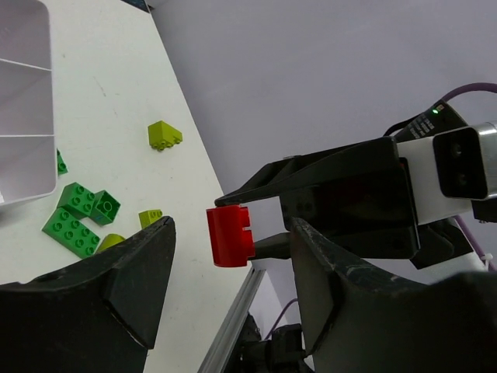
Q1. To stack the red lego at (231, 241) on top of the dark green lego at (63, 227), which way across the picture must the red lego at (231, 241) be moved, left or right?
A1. Left.

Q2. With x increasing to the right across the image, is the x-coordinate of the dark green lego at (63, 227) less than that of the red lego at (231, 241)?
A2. Yes.

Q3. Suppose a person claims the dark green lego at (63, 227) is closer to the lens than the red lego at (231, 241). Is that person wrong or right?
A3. Wrong.

